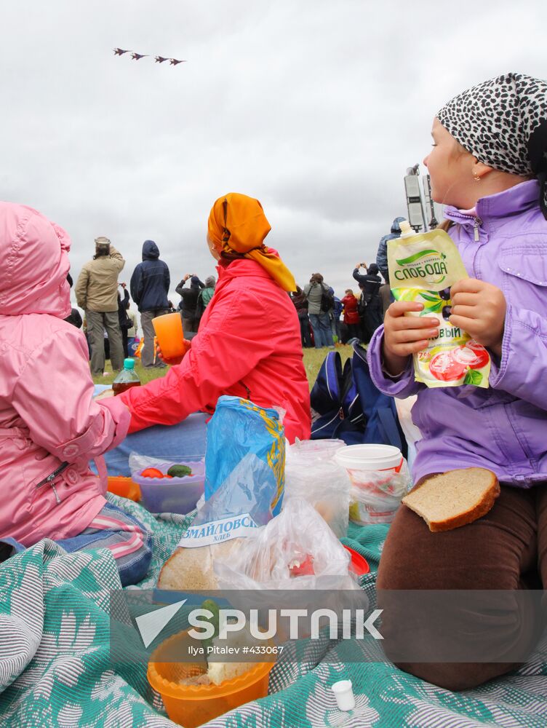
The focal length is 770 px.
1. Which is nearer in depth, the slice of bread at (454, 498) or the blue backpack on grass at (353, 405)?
slice of bread
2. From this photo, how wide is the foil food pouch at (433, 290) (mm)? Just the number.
87
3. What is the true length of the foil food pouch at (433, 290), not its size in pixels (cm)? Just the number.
20.5
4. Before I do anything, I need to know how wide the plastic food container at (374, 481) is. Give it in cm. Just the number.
14.2
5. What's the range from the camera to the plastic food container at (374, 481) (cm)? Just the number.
138.0
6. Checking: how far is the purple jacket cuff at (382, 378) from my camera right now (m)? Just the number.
1.021
